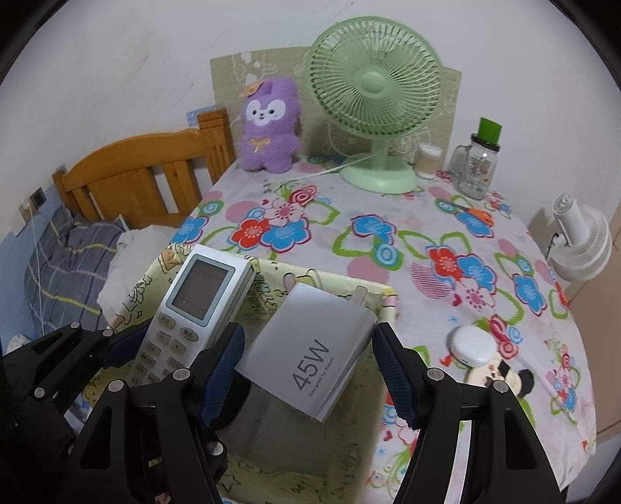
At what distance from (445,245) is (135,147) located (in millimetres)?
815

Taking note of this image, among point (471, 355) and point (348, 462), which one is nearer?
point (348, 462)

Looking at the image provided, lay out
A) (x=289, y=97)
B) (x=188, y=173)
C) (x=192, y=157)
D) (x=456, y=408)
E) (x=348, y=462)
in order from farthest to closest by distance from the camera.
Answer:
1. (x=188, y=173)
2. (x=192, y=157)
3. (x=289, y=97)
4. (x=348, y=462)
5. (x=456, y=408)

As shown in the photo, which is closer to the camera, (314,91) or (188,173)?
(314,91)

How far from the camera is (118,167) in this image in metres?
0.551

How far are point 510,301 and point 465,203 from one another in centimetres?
25.1

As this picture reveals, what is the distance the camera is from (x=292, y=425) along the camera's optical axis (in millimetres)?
171

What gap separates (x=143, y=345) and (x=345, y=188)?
1.367ft

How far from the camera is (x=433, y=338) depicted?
228 millimetres

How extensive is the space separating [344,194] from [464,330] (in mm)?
311

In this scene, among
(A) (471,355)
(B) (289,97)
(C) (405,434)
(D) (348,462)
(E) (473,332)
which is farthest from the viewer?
(B) (289,97)

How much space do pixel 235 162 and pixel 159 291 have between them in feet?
1.546

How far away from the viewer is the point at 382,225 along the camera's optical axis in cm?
35.8

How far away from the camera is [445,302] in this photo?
25.6cm

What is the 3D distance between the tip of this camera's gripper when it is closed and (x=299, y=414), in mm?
105

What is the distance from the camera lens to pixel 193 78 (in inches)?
16.18

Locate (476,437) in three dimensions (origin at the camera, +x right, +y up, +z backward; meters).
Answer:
(0.058, -0.060, -0.051)

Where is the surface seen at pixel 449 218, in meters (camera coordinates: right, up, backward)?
(0.256, 0.086, -0.376)

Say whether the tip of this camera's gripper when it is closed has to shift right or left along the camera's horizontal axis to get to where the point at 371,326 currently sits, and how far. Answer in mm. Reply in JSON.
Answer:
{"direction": "right", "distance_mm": 27}

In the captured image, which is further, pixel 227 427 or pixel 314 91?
pixel 314 91

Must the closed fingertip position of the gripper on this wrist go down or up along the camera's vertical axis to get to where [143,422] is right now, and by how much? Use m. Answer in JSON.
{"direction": "down", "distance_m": 0.019}

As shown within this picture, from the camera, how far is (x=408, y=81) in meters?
0.244

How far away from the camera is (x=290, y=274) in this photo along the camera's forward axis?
171 mm

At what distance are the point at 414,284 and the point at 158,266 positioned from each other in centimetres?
28.1

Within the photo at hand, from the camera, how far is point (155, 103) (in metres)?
0.448

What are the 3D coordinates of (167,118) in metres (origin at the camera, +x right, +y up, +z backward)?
(-0.392, 0.412, -0.485)

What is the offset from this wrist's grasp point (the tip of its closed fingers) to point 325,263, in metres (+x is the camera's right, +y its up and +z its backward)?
(0.020, 0.039, -0.176)
